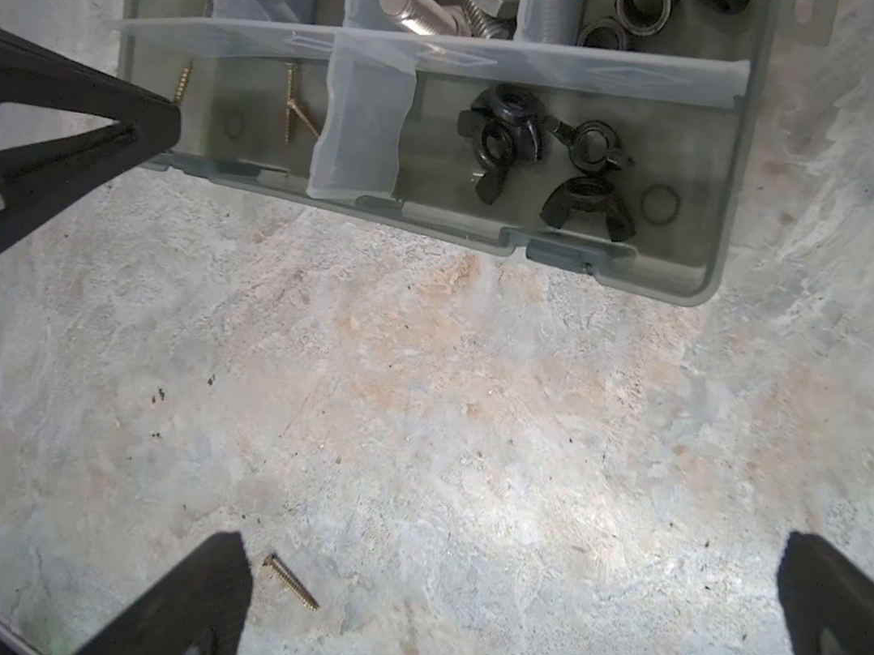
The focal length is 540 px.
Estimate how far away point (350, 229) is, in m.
0.284
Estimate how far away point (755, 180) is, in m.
0.205
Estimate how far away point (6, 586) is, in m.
0.433
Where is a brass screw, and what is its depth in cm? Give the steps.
Position in the image: (280, 569)
Opposite edges: (266, 556), (318, 607)
Apparent span = √((318 - 266)² + (607 - 556)²) = 73 px
Real span ≈ 4.0 cm
Distance = focal length · real span / apparent span = 540 · 4.0 / 73 = 29.6 cm
